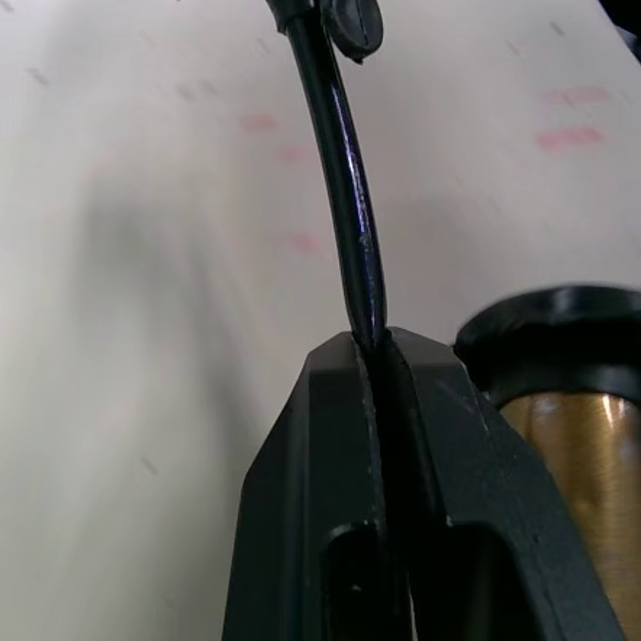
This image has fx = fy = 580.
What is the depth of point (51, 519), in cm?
11.9
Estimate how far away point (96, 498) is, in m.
0.121
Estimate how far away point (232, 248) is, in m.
0.155
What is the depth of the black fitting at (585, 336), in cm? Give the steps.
Actual size ≈ 1.8 cm
Edges: (582, 390), (589, 286)
Apparent size = sqrt((589 - 582)^2 + (390 - 286)^2) = 104 px
Distance = focal length * actual size / apparent size = 580 * 1.8 / 104 = 10.0 cm
